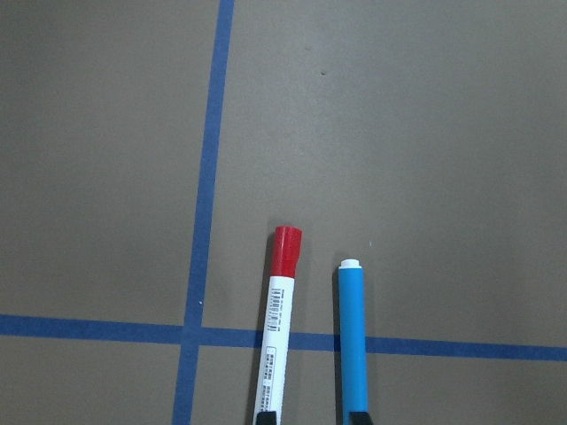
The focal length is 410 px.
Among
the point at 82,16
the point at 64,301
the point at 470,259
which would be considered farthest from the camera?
the point at 470,259

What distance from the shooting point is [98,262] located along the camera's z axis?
226 mm

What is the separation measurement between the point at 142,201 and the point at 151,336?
0.08m

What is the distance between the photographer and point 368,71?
1.012ft

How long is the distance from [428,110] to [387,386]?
0.665 feet

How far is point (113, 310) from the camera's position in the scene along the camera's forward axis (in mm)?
223

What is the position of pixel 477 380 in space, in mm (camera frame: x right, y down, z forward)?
(132, 113, 279)

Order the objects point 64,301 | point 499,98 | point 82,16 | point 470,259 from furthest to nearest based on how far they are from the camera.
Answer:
point 499,98, point 470,259, point 82,16, point 64,301

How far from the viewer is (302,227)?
10.47 inches

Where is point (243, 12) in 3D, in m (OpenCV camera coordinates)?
(-0.028, -0.141, 0.287)

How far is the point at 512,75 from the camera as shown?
35.2 cm

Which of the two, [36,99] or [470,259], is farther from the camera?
[470,259]

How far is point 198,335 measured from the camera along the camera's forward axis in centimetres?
23.3

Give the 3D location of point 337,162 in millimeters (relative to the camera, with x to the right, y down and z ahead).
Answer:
(38, -36, 284)

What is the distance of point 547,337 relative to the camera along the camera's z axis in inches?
11.94

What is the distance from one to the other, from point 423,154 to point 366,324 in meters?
0.13

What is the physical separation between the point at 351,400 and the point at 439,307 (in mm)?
92

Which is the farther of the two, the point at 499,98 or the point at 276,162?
the point at 499,98

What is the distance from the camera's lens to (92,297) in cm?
22.2

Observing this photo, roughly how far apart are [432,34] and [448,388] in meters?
0.27

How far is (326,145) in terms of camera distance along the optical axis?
284 millimetres

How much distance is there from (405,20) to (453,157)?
4.61 inches

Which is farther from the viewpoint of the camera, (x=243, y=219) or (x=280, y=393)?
(x=243, y=219)
